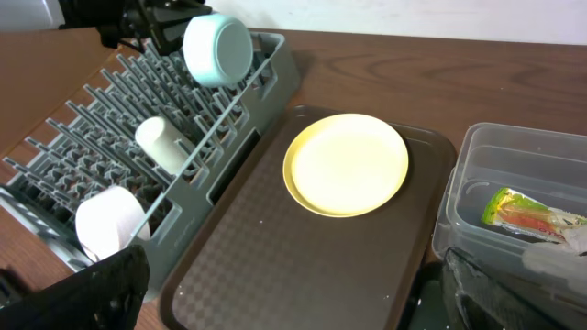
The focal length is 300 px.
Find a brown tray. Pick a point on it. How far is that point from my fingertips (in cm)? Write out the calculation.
Where the fingertips would meet: pixel (290, 272), depth ≈ 9.5 cm
Brown tray: pixel (284, 269), depth ≈ 39.6 cm
Ahead = object depth - fingertip depth = 39.6 - 9.5 = 30.1 cm
Right of the fingertips ≈ -0.8 cm
Down from the fingertips ≈ 10.6 cm
Straight-line distance = sqrt(ahead^2 + right^2 + down^2) = sqrt(30.1^2 + (-0.8)^2 + 10.6^2) = 31.9 cm
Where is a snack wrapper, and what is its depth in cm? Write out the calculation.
Pixel: (515, 212)
Edge pixels: (528, 235), (540, 203)
Size in the image = sqrt((540 - 528)^2 + (235 - 203)^2) = 34 px
Physical size ≈ 3.8 cm
Distance = focal length * physical size / size in the image = 300 * 3.8 / 34 = 33.5 cm
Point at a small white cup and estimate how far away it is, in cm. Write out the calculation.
Pixel: (111, 214)
Edge pixels: (78, 239), (140, 205)
Size in the image = sqrt((140 - 78)^2 + (239 - 205)^2) = 71 px
Physical size ≈ 9.8 cm
Distance = focal length * physical size / size in the image = 300 * 9.8 / 71 = 41.4 cm
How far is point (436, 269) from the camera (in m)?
0.340
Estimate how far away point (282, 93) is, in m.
0.565
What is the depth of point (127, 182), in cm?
54.3
